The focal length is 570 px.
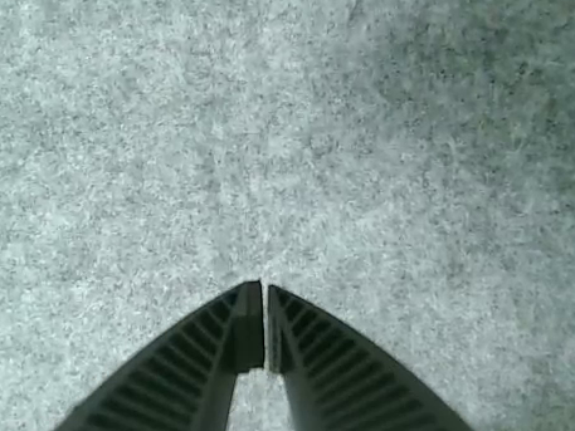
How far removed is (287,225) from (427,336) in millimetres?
67

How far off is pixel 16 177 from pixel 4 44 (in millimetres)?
50

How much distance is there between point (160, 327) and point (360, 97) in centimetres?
11.8

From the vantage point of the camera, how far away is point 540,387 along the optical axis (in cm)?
21.2

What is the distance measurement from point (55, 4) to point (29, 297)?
114mm

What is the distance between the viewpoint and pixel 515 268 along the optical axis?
0.675 feet

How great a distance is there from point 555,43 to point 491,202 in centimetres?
5.8

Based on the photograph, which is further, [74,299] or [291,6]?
[74,299]

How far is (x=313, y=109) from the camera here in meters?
0.205

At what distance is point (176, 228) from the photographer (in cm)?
21.9

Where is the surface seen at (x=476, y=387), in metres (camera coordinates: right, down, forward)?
(0.071, 0.065, 0.214)

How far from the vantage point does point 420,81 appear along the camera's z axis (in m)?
0.199

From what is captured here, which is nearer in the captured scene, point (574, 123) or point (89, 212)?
point (574, 123)

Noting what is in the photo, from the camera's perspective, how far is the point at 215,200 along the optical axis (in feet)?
0.707

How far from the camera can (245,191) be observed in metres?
0.214

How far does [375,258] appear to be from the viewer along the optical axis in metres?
0.211

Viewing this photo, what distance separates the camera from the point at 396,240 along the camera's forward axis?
209 mm

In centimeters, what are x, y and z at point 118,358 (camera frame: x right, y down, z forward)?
(-6.8, 5.8, 23.2)

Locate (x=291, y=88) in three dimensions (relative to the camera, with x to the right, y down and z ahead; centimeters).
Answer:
(0.1, -4.6, 20.5)

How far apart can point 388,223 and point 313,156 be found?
0.037 meters
